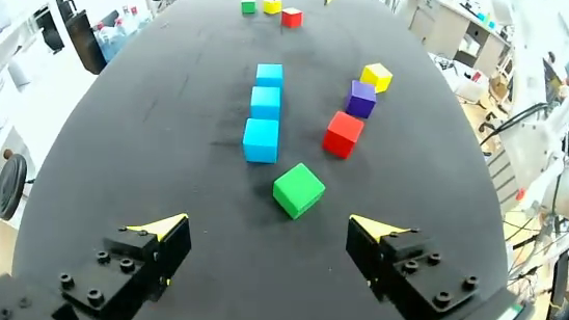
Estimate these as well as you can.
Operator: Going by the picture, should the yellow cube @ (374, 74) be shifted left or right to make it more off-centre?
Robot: right
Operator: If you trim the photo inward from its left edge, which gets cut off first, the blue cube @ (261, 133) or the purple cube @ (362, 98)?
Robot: the blue cube
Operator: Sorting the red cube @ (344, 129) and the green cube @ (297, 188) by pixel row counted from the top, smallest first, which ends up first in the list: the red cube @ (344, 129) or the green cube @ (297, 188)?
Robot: the red cube
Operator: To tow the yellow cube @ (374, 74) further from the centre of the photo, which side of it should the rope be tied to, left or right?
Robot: right
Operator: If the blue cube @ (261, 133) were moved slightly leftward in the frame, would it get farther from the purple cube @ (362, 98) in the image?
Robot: yes
